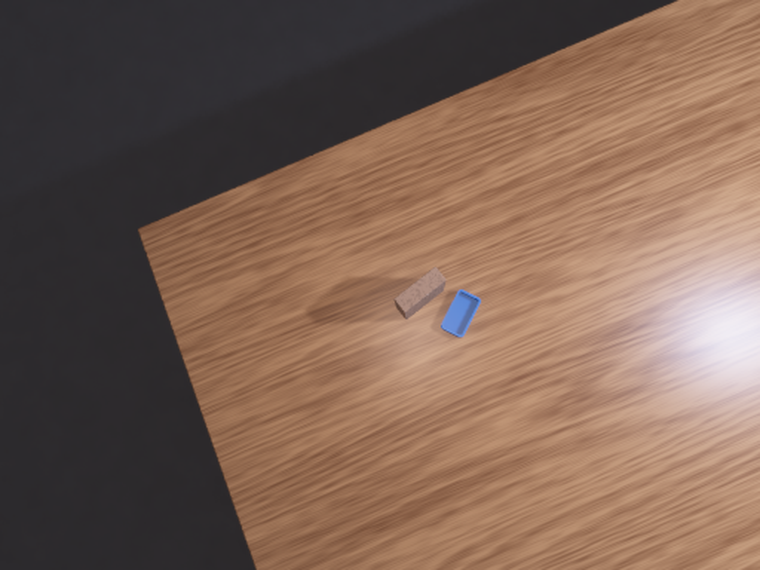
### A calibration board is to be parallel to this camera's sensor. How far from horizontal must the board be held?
about 10°

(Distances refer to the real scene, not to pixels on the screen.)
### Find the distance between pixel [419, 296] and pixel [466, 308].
about 5.0 inches

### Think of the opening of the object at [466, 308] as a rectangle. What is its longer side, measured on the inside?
about 2.5 inches

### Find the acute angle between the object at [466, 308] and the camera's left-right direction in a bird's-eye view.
about 63°

